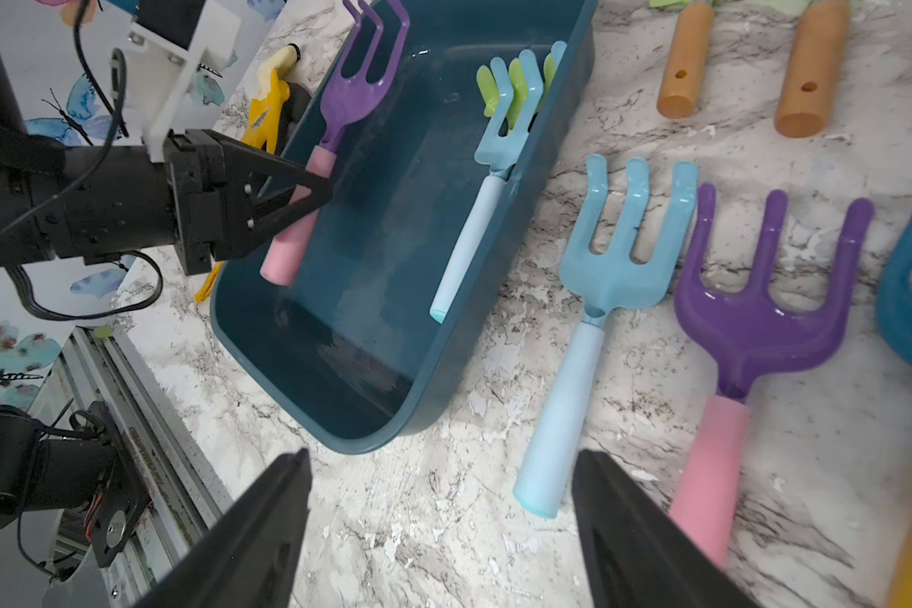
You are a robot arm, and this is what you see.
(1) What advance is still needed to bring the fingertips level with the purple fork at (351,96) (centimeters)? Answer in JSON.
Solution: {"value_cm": 25.4}
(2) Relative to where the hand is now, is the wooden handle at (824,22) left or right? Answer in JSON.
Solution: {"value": "right"}
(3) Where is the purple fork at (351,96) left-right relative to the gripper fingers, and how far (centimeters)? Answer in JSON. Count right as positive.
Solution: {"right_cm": -6.2}
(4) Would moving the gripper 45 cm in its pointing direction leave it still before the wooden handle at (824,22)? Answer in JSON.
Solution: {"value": false}
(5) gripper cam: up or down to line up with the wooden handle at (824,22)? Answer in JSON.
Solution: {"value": "up"}
